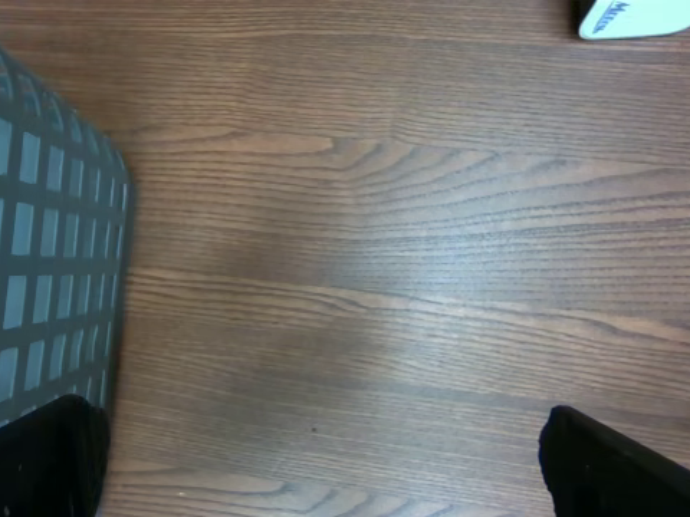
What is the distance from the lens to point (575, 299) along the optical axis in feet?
1.236

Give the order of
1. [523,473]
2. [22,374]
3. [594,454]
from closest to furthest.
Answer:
[594,454], [22,374], [523,473]

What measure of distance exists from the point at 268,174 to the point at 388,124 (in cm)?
10.8

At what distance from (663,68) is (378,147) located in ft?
0.766

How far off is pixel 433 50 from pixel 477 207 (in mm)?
134

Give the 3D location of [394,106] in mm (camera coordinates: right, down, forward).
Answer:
(40, -124, 386)

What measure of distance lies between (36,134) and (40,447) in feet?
0.691

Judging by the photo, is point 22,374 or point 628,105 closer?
point 22,374

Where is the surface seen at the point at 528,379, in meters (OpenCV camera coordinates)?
(0.144, 0.096, 0.376)

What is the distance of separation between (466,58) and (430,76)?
33 mm

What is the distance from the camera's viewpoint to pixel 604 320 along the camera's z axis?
1.233ft

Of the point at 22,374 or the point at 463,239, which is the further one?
the point at 463,239

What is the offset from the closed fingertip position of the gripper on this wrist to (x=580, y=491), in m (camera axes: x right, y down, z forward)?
(0.048, 0.007, -0.011)

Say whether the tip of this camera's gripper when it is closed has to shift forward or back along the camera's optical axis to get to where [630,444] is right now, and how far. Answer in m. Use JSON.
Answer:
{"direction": "back", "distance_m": 0.018}

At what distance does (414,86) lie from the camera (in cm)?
38.6

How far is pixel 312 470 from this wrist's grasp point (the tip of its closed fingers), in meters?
0.316

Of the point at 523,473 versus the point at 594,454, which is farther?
the point at 523,473

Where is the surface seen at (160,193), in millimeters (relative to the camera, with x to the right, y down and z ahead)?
(-157, -56, 389)

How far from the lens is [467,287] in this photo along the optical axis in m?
0.379

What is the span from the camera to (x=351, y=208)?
384 mm

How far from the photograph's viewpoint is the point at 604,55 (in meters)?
0.383

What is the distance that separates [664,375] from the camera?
37.3 cm

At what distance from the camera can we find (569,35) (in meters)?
0.385

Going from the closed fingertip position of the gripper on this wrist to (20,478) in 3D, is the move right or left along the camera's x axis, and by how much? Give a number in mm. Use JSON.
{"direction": "left", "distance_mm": 46}

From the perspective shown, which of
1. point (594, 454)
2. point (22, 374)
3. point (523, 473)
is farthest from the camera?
point (523, 473)

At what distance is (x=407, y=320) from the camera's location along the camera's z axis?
14.94 inches

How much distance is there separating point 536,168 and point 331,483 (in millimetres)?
303
